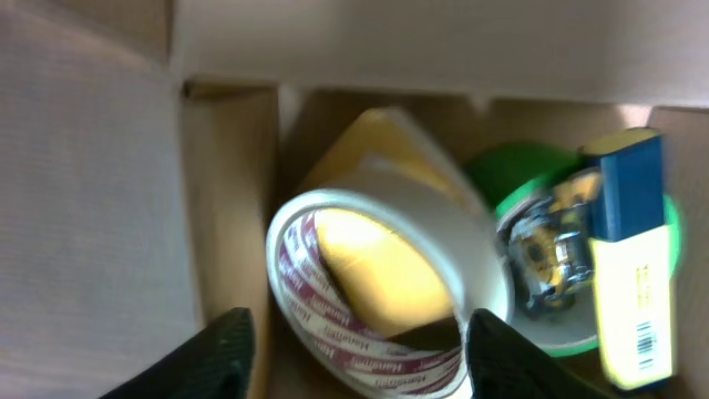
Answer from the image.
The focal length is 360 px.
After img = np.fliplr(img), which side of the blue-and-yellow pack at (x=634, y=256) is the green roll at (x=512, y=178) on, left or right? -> Right.
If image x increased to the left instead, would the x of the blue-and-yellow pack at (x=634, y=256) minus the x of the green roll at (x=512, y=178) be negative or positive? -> Negative.
